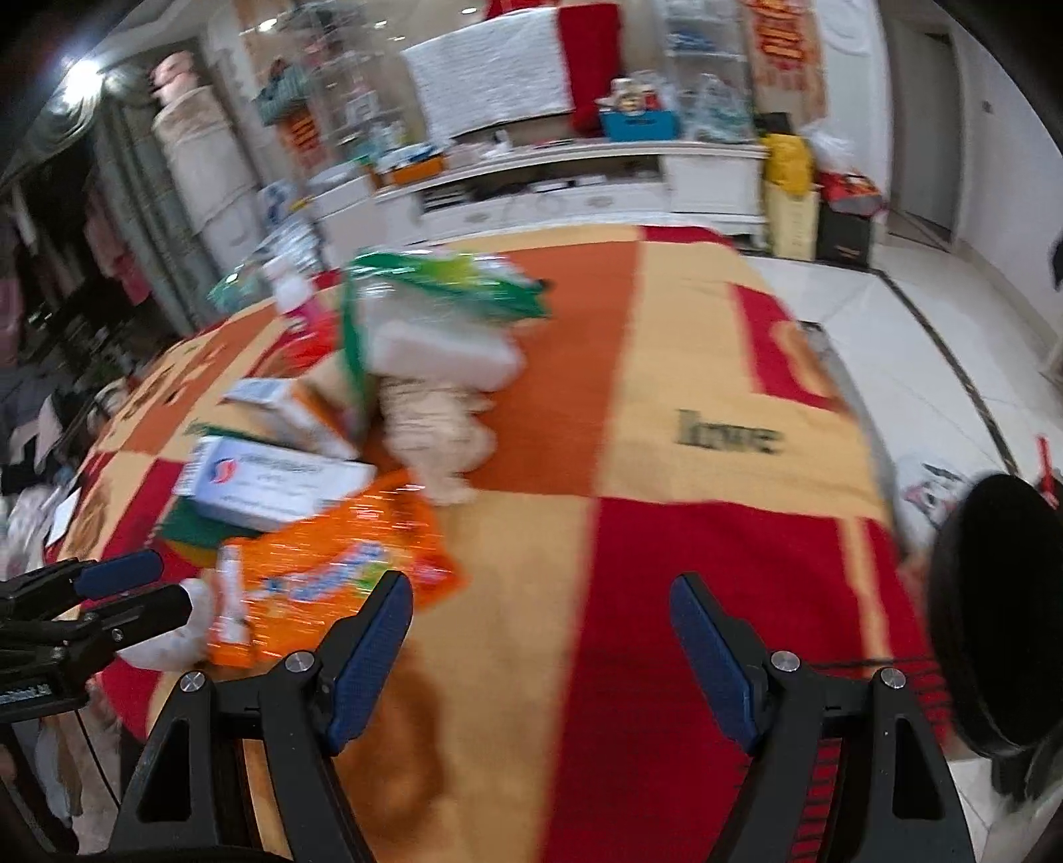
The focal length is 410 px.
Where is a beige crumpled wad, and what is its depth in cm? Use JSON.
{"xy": [437, 432], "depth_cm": 19.6}
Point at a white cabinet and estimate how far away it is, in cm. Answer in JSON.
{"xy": [596, 177], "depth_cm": 142.6}
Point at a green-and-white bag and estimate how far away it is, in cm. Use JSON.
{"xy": [430, 312], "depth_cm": 19.5}
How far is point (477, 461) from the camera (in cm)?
20.8
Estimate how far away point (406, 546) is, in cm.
18.3
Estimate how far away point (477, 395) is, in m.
0.238
